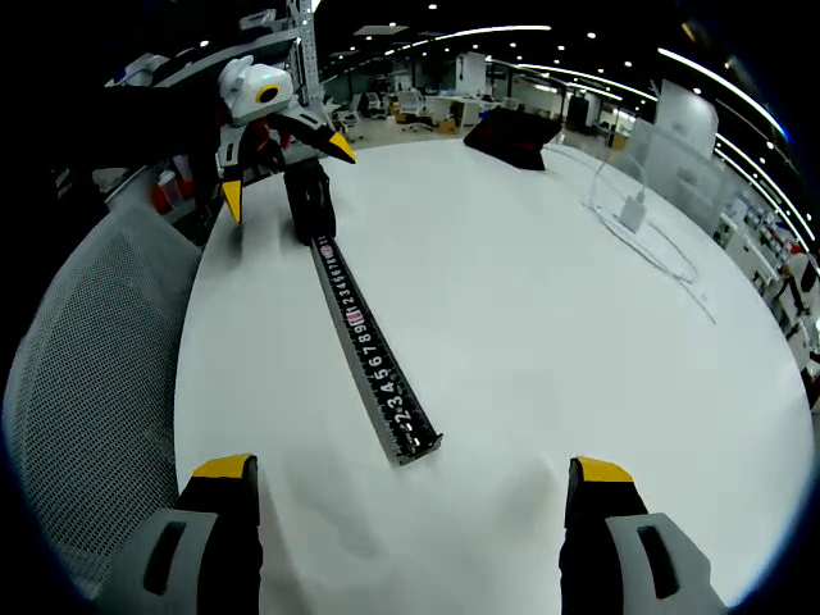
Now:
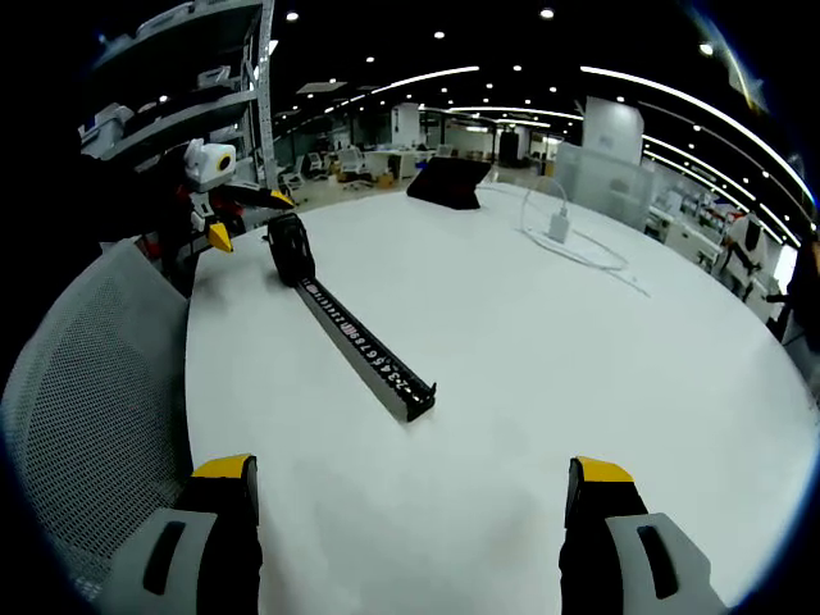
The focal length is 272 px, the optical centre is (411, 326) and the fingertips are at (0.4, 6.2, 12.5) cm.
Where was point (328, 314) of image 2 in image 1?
[336, 291]
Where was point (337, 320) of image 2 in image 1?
[344, 302]
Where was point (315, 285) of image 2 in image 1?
[332, 246]
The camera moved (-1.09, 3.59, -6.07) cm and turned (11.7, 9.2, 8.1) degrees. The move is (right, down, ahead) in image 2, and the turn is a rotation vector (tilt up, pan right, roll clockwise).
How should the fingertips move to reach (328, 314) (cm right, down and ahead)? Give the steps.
In image 1: (336, 291)
Lens distortion: small
With the camera's turn undone = (336, 291) rotated by (-11.7, -9.2, -8.1) degrees = (286, 361)
Disparity in y = 361 - 314 = 47 px
Pixels from centre = 361 - 326 = 35 px
Depth = (focal length * move down - pixels from centre * move ahead) / disparity = (272 * 3.59 - 35 * (-6.07)) / 47 = (976.48 - (-212.45)) / 47 = 1188.93 / 47 = 25.3 cm
Right of the camera ~ -8.0 cm
Down from the camera ~ -1.2 cm
Offset = (right, down, depth) - fingertips = (-8.0, -1.2, 25.3) - (0.4, 6.2, 12.5) = (-8.4, -7.4, 12.8) cm
Is that point where the fingertips would close? no
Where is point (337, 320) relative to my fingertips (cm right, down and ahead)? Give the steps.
In image 1: (344, 302)
Lens distortion: small
With the camera's turn undone = (344, 302) rotated by (-11.7, -9.2, -8.1) degrees = (296, 371)
Disparity in y = 371 - 320 = 51 px
Pixels from centre = 371 - 326 = 45 px
Depth = (focal length * move down - pixels from centre * move ahead) / disparity = (272 * 3.59 - 45 * (-6.07)) / 51 = (976.48 - (-273.15)) / 51 = 1249.63 / 51 = 24.5 cm
Right of the camera = (x - centre x) * depth / focal length = (337 - 411) * 24.5 / 272 = -6.7 cm
Down from the camera = (y - centre y) * depth / focal length = (320 - 326) * 24.5 / 272 = -0.5 cm
Offset = (right, down, depth) - fingertips = (-6.7, -0.5, 24.5) - (0.4, 6.2, 12.5) = (-7.1, -6.7, 12.0) cm
Is that point where the fingertips would close? no
